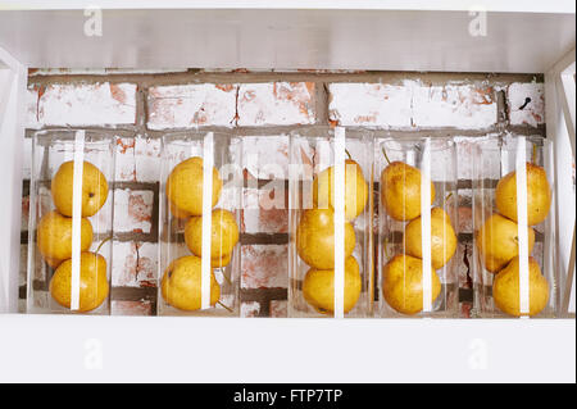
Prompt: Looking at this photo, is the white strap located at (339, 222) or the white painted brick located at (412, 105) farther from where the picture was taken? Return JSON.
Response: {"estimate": "white painted brick"}

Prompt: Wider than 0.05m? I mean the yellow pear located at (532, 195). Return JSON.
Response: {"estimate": true}

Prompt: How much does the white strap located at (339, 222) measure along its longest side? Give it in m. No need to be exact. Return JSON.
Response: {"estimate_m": 0.2}

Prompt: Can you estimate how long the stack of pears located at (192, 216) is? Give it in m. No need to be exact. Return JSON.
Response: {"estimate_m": 0.2}

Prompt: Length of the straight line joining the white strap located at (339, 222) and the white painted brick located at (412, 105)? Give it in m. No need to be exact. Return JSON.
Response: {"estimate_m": 0.3}

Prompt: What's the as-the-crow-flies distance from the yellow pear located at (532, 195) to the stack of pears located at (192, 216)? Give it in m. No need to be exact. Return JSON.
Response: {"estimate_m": 0.4}

